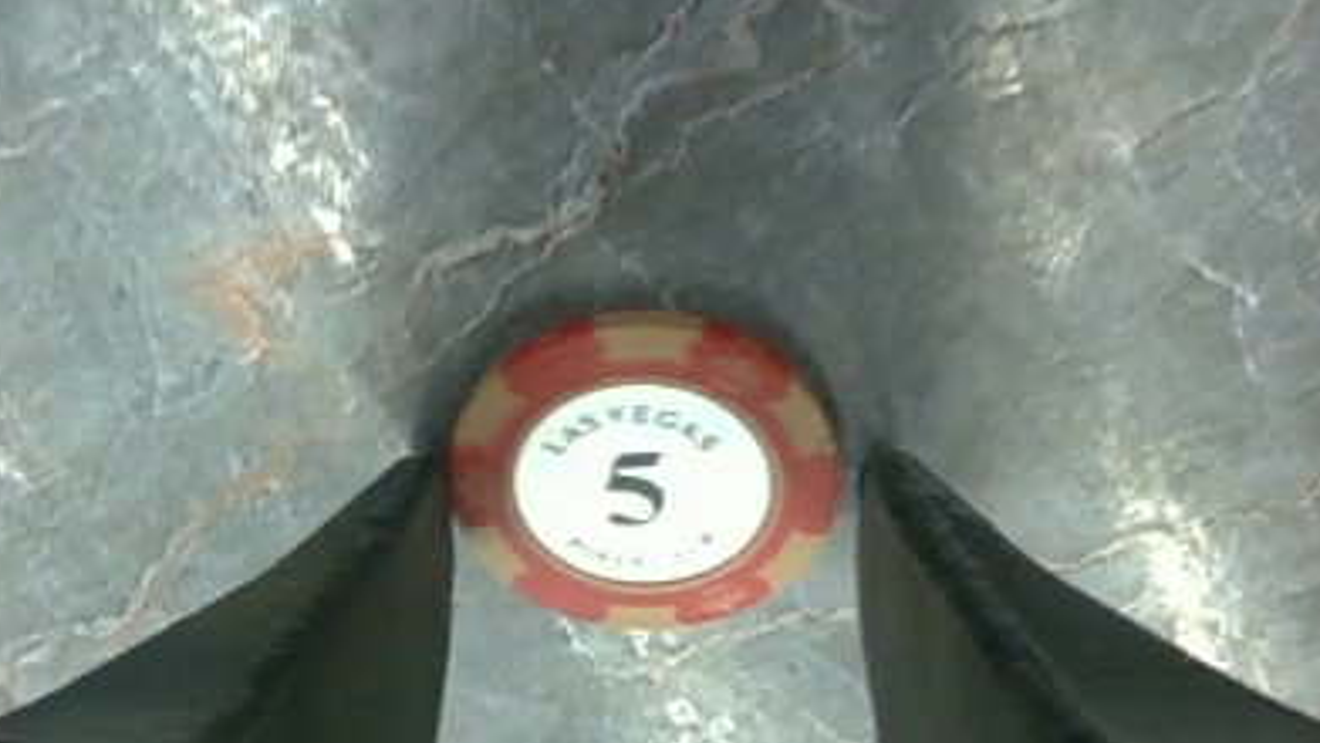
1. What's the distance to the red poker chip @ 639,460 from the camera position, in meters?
0.144 meters.
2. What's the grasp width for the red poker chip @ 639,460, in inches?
1.5 inches.
